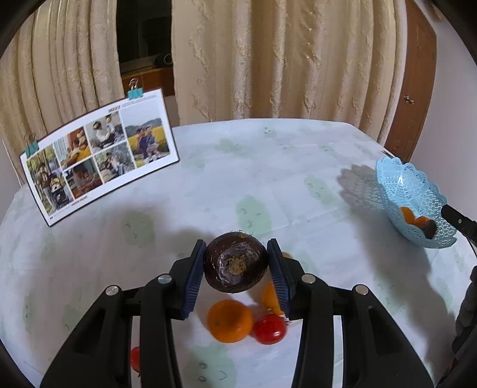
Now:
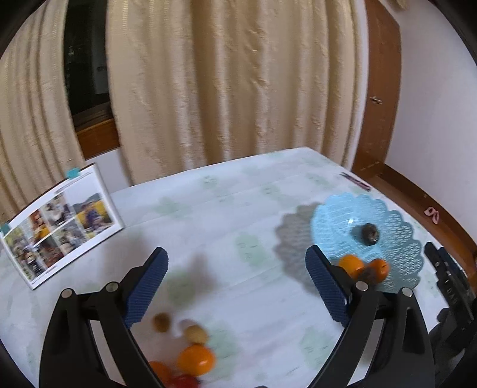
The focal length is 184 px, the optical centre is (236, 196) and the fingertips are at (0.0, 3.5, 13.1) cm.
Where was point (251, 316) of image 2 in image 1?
[330, 248]
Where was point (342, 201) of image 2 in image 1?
[392, 165]
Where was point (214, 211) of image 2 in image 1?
[279, 155]
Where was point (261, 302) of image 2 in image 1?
[337, 236]
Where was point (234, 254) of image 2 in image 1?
[305, 191]
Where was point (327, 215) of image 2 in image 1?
[382, 173]
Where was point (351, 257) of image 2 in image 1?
[407, 209]
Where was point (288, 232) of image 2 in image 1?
[348, 183]
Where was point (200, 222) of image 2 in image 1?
[266, 161]
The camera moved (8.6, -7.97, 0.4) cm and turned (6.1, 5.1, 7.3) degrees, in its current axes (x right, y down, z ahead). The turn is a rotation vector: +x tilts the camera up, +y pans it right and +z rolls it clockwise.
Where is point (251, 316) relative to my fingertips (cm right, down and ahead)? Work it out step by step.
In image 1: (330, 248)
Lens distortion: too large to triangulate
Depth by eye ≈ 19.3 cm
Right of the camera ≈ 1.9 cm
Down from the camera ≈ 14.9 cm
Offset = (right, down, depth) - fingertips = (1.9, 14.9, 19.3) - (0.0, 3.5, 13.1) = (1.9, 11.4, 6.2) cm
Between the fingers? no
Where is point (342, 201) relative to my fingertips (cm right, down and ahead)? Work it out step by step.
In image 1: (392, 165)
Lens distortion: too large to triangulate
Depth by eye ≈ 29.3 cm
Right of the camera ≈ 19.2 cm
Down from the camera ≈ 0.9 cm
Offset = (right, down, depth) - fingertips = (19.2, 0.9, 29.3) - (0.0, 3.5, 13.1) = (19.2, -2.6, 16.2) cm
Between the fingers? no
